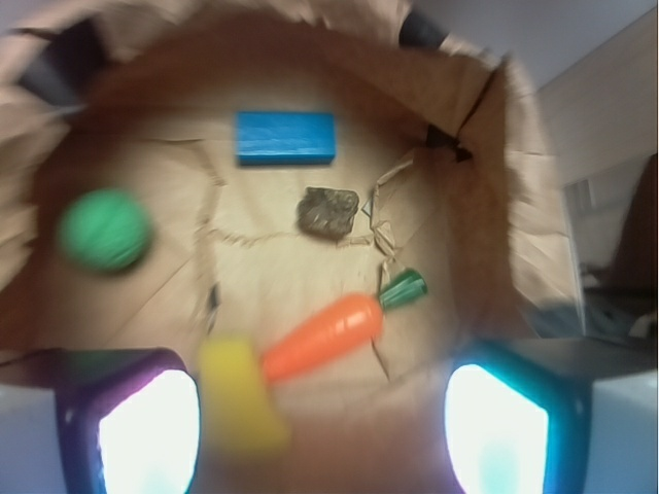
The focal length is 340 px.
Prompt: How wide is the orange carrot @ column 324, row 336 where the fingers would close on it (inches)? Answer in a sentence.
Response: The real width of the orange carrot @ column 324, row 336 is roughly 1.1 in.

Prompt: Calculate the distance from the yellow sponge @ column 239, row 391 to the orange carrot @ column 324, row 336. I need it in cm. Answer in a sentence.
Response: A string stretched from the yellow sponge @ column 239, row 391 to the orange carrot @ column 324, row 336 would measure 5.4 cm.

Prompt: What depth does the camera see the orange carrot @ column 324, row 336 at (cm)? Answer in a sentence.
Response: The orange carrot @ column 324, row 336 sits 19.2 cm from the camera.

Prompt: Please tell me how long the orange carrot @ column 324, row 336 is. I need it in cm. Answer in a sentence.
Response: Physically, the orange carrot @ column 324, row 336 is about 7.8 cm in length.

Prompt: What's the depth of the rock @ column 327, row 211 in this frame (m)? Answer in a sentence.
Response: The z-distance from the camera to the rock @ column 327, row 211 is 0.203 m.

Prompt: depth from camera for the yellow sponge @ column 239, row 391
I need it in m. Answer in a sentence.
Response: Along the camera's viewing axis, the yellow sponge @ column 239, row 391 is 0.175 m out.

